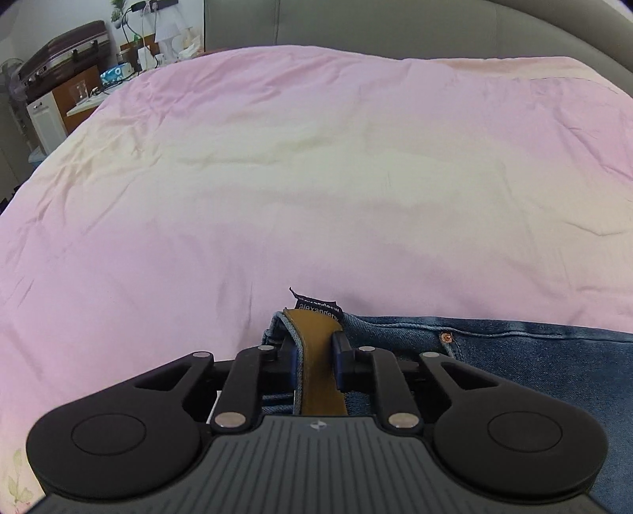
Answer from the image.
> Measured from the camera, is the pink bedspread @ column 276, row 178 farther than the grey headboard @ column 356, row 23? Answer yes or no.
no
